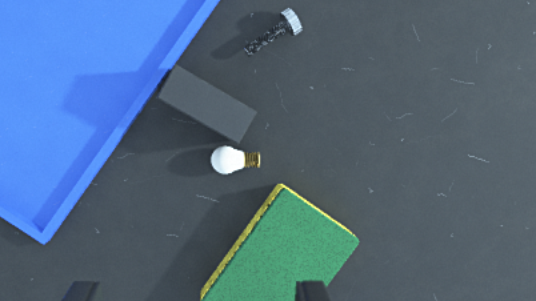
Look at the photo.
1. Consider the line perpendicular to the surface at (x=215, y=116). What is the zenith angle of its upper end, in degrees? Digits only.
0
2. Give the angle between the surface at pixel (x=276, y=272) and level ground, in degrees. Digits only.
0
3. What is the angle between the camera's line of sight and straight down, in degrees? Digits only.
9
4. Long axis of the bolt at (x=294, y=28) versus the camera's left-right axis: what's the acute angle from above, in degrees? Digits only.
33
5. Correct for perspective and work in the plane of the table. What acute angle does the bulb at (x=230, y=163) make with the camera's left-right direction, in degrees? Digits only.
1
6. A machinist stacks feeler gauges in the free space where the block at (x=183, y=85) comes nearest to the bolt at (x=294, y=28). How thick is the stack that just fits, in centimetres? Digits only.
3.2
